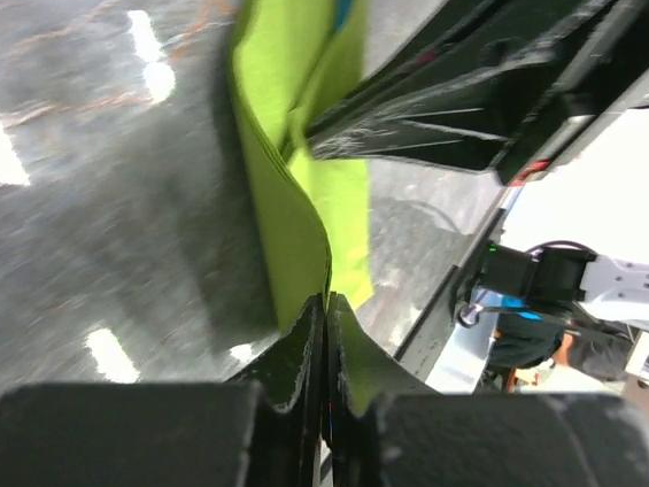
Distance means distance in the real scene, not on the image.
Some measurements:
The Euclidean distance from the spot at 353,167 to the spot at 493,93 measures 73 millimeters.
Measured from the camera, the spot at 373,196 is 273 millimeters away.
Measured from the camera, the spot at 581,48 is 138 millimeters away.
